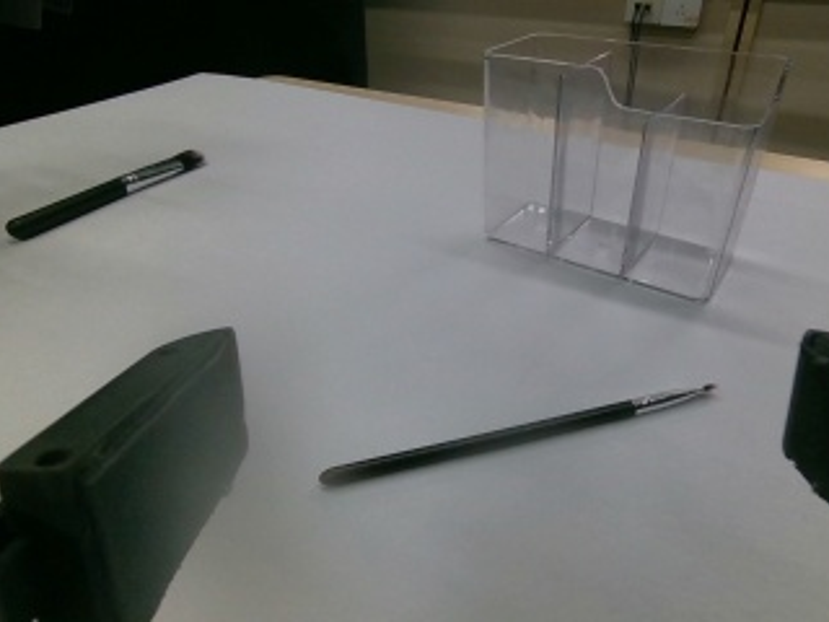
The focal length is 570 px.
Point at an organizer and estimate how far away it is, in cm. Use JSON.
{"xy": [630, 123], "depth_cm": 24.1}
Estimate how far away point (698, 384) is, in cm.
22.3
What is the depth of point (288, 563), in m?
0.168
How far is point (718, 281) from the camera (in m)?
0.272
